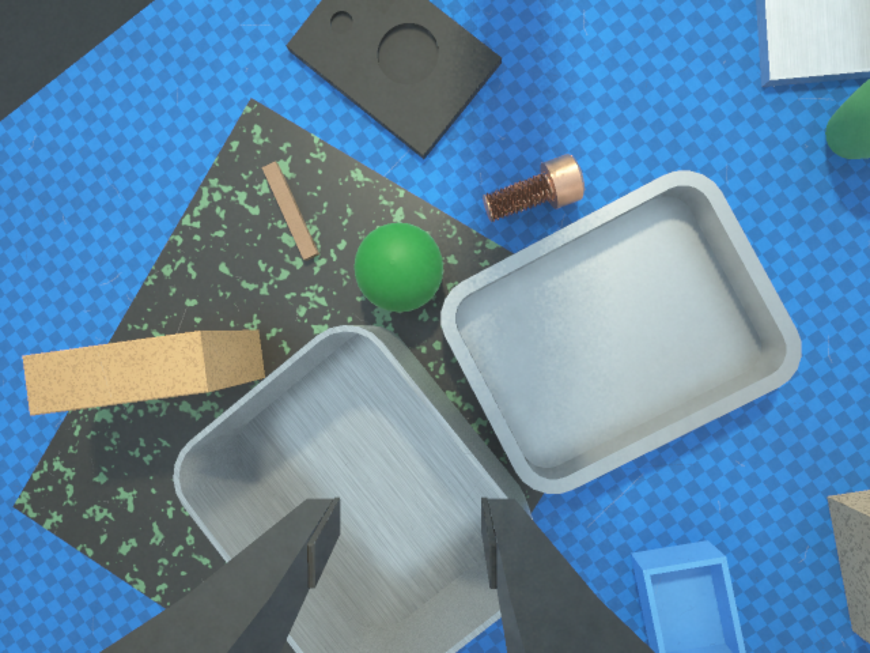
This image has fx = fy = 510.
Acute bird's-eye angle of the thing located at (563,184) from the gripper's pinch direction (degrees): 19
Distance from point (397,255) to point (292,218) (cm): 10
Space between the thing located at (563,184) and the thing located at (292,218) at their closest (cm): 12
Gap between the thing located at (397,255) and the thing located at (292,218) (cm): 4
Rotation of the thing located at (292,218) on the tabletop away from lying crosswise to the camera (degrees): 65
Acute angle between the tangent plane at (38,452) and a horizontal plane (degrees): 1
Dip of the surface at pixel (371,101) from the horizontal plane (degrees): 1
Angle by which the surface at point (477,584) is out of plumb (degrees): 0
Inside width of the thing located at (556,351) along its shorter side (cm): 13
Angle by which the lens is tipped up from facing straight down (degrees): 4
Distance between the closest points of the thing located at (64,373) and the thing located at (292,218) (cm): 6
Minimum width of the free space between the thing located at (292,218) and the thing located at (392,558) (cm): 6
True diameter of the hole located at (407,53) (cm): 4
